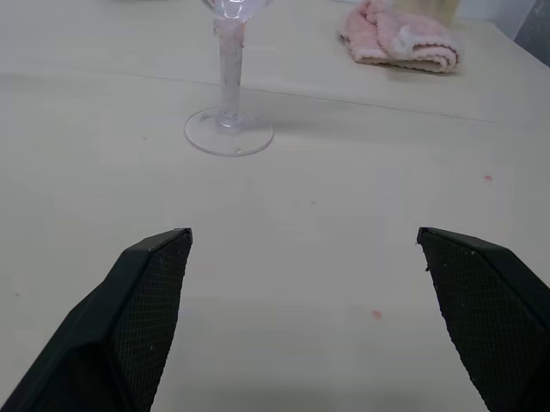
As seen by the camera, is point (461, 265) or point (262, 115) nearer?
point (461, 265)

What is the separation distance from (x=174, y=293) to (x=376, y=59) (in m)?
0.386

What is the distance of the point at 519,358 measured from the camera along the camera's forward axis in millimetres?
63

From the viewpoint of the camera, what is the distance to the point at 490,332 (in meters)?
0.071

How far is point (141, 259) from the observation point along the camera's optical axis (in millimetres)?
72

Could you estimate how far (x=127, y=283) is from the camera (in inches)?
2.58

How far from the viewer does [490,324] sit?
0.071 meters

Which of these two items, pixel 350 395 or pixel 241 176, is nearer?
pixel 350 395

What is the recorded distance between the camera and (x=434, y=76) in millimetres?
384

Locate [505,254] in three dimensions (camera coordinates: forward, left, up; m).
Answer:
(0.074, -0.051, -0.010)

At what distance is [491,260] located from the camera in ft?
0.237

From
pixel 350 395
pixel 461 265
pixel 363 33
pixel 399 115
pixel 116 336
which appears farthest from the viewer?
pixel 363 33

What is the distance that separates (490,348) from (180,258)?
0.076 metres

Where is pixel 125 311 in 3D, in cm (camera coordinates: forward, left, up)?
(6.1, 2.7, -1.9)

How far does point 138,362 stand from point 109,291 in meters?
0.015

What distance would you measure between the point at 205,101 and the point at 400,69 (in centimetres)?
24.0

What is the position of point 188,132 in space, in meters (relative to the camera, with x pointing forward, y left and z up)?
(0.250, 0.064, 0.057)

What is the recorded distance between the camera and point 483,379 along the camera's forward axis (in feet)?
0.237

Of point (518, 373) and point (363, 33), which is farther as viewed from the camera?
point (363, 33)

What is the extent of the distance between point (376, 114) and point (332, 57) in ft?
0.423

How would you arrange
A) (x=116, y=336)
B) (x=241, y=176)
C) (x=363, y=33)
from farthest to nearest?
(x=363, y=33) > (x=241, y=176) > (x=116, y=336)

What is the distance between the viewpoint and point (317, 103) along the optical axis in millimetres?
311
